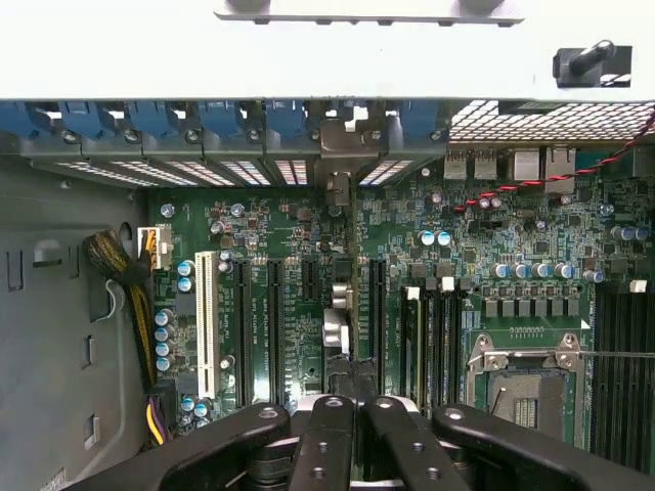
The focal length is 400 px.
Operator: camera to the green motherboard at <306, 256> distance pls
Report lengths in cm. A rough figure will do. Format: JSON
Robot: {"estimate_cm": 24}
